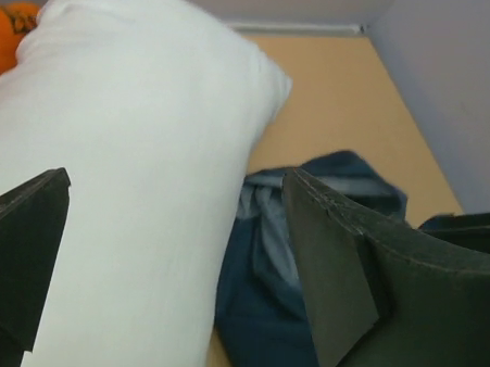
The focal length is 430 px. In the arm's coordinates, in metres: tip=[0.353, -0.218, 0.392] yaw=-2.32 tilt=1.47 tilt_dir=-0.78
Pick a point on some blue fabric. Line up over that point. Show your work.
Blue fabric: pixel (262, 326)
Spot straight below the gripper: (99, 289)
Offset right in the picture ≈ 0.200 m
Offset up in the picture ≈ 0.004 m
Picture right, in the arm's axes = (cos(yaw), sin(yaw)) = (cos(-2.32), sin(-2.32)) = (-0.681, -0.732)
Picture up, in the arm's axes = (-sin(yaw), cos(yaw)) = (0.732, -0.681)
Move = offset right × picture right + offset up × picture up = 0.200 × (-0.681, -0.732) + 0.004 × (0.732, -0.681) = (-0.133, -0.149) m
Target = tip + move = (0.353, -0.218) + (-0.133, -0.149) = (0.220, -0.367) m
Distance to move = √((-0.133)² + (-0.149)²) = 0.200 m
Lined up before the move (within 0.02 m)? 0.200 ≥ 0.02, so no
